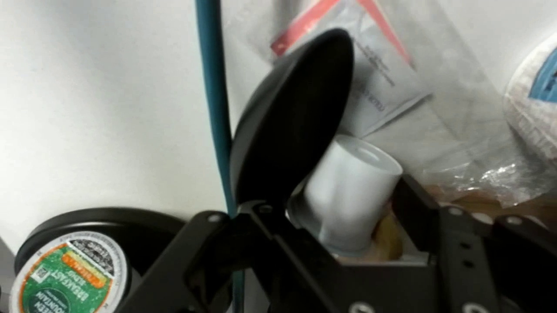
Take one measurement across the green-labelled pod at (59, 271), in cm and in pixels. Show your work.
True span ≈ 5.2 cm
Edge pixels: (19, 271), (130, 271)
Span in the image = 130 − 19 = 111 px
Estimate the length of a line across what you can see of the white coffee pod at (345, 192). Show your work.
True span ≈ 4.1 cm
Edge pixels: (314, 170), (380, 218)
Span in the image = √((380 − 314)² + (218 − 170)²) = 82 px
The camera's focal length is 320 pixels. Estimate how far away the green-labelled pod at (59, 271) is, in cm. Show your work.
Distance from the camera = focal length × true span / span in the image = 320 × 5.2 / 111 = 15.0 cm
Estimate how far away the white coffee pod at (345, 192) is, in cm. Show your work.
Distance from the camera = focal length × true span / span in the image = 320 × 4.1 / 82 = 16.0 cm
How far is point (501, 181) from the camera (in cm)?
19.3
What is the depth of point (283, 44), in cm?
14.2
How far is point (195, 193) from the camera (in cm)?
19.5
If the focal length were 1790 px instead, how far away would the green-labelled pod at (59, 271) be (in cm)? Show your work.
Distance from the camera = focal length × true span / span in the image = 1790 × 5.2 / 111 = 83.9 cm
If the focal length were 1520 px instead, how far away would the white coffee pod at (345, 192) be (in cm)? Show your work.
Distance from the camera = focal length × true span / span in the image = 1520 × 4.1 / 82 = 76.0 cm
